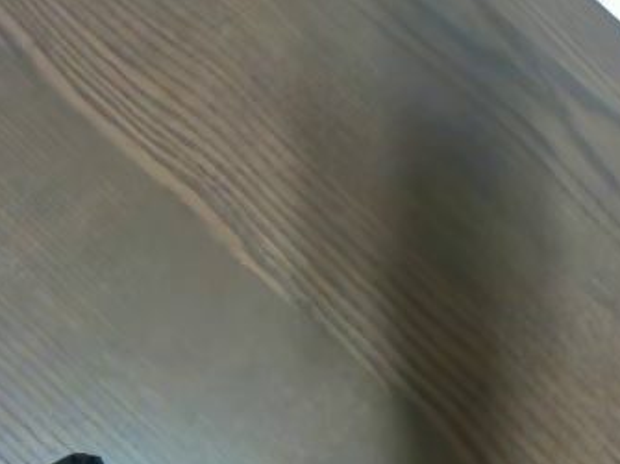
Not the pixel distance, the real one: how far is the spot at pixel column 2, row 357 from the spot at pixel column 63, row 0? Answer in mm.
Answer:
My estimate is 226 millimeters.
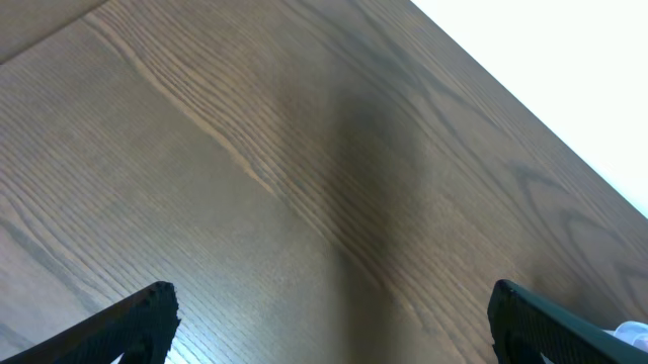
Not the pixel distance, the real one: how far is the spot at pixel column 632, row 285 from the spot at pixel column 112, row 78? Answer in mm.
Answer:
My estimate is 712 millimeters.
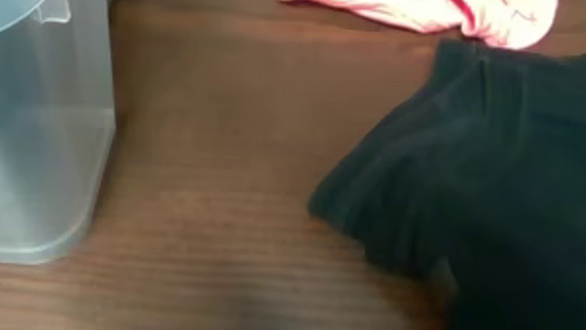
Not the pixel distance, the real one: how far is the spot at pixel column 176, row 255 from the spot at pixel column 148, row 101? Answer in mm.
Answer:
My estimate is 78 millimeters.
